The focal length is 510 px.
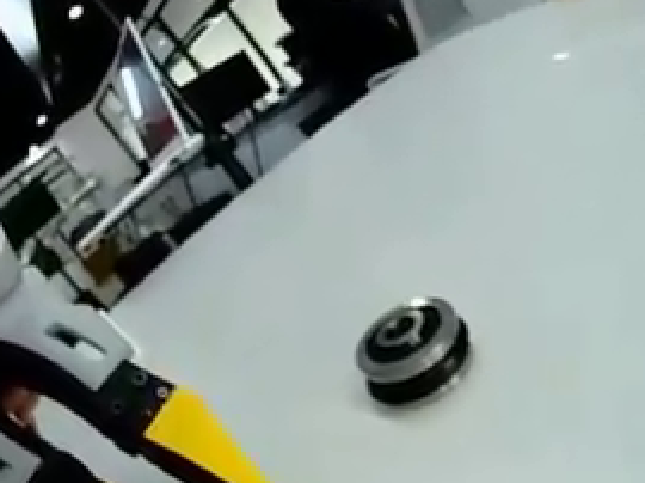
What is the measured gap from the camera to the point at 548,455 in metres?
0.124

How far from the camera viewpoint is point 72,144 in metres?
4.525

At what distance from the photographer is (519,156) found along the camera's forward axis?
0.318m

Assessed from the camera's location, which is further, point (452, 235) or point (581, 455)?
point (452, 235)

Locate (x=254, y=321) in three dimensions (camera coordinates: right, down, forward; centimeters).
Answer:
(-4.5, 5.3, 33.0)

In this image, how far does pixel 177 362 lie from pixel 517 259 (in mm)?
241

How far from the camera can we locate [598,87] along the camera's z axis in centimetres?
35.1

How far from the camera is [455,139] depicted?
1.396 ft

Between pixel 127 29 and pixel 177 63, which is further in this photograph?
pixel 177 63

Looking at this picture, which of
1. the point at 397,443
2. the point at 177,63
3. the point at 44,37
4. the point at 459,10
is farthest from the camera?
the point at 177,63

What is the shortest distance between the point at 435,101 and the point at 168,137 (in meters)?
0.479

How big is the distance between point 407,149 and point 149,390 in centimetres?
38.8

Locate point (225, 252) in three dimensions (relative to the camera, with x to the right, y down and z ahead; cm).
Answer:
(-10.4, 1.1, 53.9)

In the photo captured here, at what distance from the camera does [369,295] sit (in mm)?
270

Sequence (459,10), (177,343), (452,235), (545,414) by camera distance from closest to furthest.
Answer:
1. (545,414)
2. (452,235)
3. (177,343)
4. (459,10)

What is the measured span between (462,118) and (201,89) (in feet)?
7.807

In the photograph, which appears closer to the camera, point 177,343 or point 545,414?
point 545,414

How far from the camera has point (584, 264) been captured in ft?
0.617

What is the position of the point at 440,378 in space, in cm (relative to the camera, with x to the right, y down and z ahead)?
(4.2, 4.7, 16.7)

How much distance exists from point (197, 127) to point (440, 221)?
2.032 ft

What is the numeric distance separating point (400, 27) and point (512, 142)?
2.155m

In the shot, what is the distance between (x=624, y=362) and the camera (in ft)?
0.441

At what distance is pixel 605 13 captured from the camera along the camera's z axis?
0.576 m
